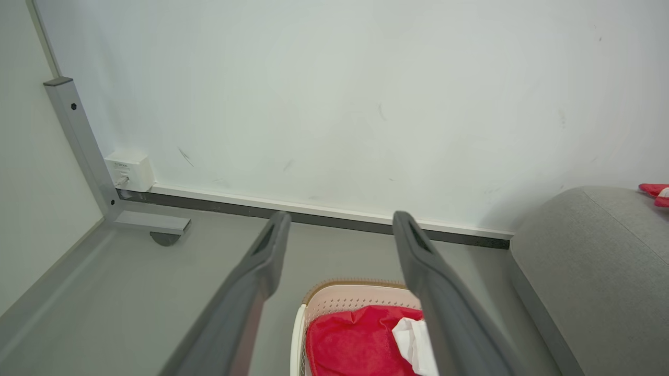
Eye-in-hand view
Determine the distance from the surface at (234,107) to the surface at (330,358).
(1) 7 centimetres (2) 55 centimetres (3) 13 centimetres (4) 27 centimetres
(2) 55 centimetres

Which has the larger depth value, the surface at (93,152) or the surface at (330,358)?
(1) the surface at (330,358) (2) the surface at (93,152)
(2) the surface at (93,152)

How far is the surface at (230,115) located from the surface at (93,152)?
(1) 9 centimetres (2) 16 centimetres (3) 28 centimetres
(3) 28 centimetres

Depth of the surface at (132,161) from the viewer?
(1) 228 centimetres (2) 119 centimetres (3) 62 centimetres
(3) 62 centimetres

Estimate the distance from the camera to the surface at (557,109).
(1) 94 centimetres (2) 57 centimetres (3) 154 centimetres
(2) 57 centimetres

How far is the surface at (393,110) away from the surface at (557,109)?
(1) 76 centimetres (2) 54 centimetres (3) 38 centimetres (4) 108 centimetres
(3) 38 centimetres

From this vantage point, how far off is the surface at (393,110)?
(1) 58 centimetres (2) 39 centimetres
(1) 58 centimetres

